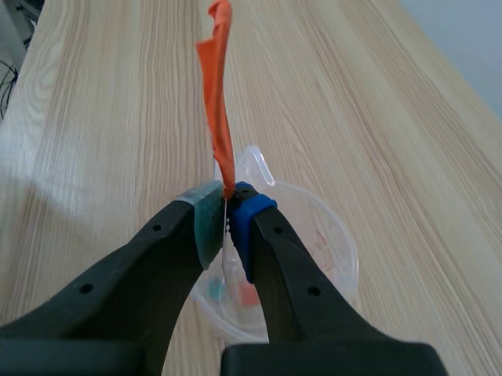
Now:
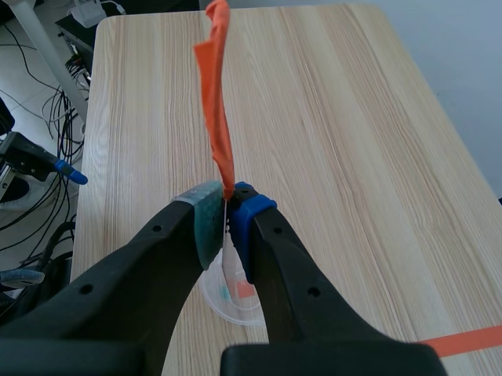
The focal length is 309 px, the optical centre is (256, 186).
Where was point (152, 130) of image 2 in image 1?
[120, 76]
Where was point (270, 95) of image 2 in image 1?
[276, 54]
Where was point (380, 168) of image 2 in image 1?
[419, 142]
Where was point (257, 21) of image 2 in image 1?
out of view
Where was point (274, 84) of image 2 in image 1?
[281, 44]
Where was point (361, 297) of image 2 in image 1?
[425, 307]
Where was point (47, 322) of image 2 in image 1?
on the gripper
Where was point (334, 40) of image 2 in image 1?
[346, 12]
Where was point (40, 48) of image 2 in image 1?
out of view
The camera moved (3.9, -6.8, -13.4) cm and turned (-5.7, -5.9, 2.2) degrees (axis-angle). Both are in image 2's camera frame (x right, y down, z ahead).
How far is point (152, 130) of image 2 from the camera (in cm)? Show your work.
In image 1: (120, 76)
Lens distortion: small
With the camera's turn undone = (120, 76) rotated by (5.7, 5.9, -2.2) degrees = (147, 50)
Shift in y = 50 − 130 = -80 px
Pixels from centre = 50 − 186 = -136 px
Depth = (focal length × move down − pixels from centre × move ahead) ÷ shift = (309 × (-6.8) − (-136) × (-13.4)) ÷ (-80) = (-2101.2 − 1822.4) ÷ (-80) = -3923.6 ÷ (-80) = 49.0 cm
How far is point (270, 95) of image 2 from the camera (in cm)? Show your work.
In image 1: (276, 54)
Lens distortion: small
With the camera's turn undone = (276, 54) rotated by (5.7, 5.9, -2.2) degrees = (304, 13)
Shift in y = 13 − 95 = -82 px
Pixels from centre = 13 − 186 = -173 px
Depth = (focal length × move down − pixels from centre × move ahead) ÷ shift = (309 × (-6.8) − (-173) × (-13.4)) ÷ (-82) = (-2101.2 − 2318.2) ÷ (-82) = -4419.4 ÷ (-82) = 53.9 cm
